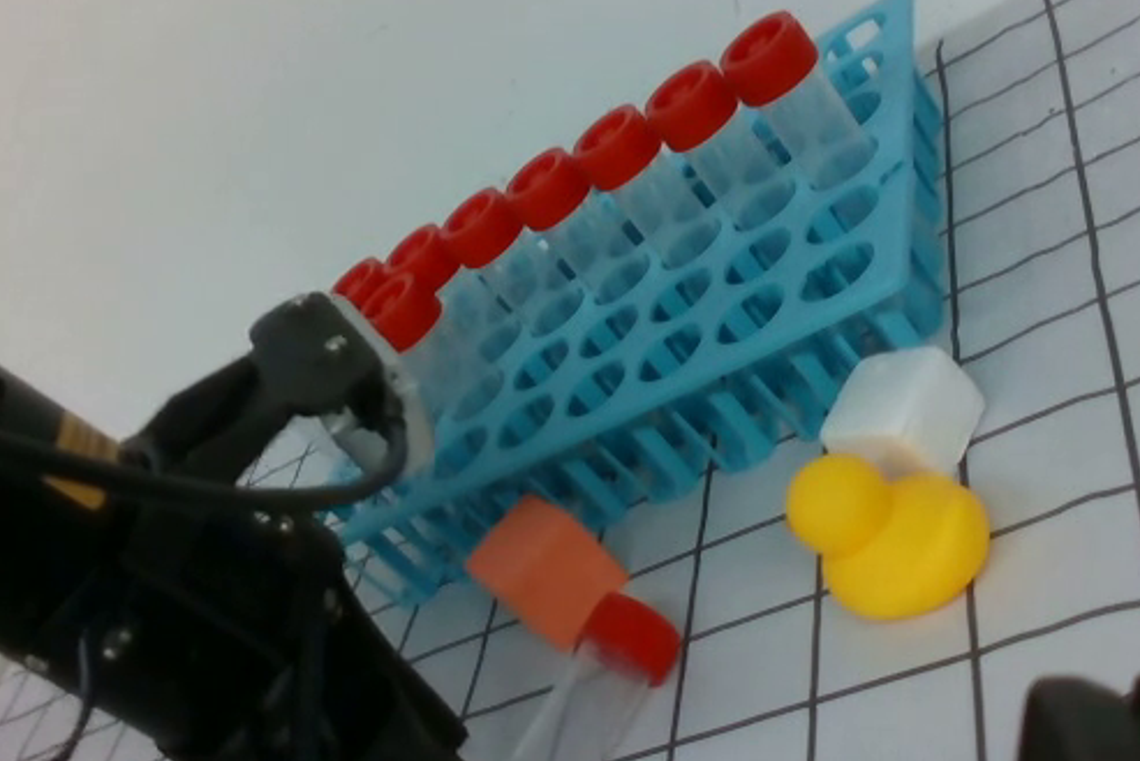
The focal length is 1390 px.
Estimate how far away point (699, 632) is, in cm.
42.0
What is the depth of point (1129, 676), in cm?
31.7
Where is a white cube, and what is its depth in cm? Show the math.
Position in the image: (900, 412)
Endpoints: (845, 381), (969, 439)
Apparent size = √((969 - 845)² + (439 - 381)²) = 137 px
Real size ≈ 3.8 cm
Depth = focal length × real size / apparent size = 1390 × 3.8 / 137 = 38.6 cm
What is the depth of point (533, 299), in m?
0.53
